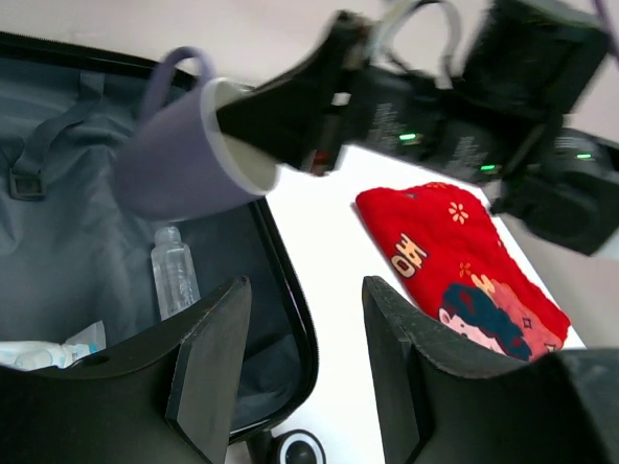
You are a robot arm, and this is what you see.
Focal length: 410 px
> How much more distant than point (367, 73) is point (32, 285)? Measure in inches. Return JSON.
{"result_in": 5.0}
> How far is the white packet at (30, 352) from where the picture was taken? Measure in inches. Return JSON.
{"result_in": 13.1}
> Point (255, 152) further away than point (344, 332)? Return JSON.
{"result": false}
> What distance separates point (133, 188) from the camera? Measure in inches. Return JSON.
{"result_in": 12.1}
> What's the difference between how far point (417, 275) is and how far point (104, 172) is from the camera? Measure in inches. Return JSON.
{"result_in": 6.4}
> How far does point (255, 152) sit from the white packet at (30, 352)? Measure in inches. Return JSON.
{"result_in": 9.6}
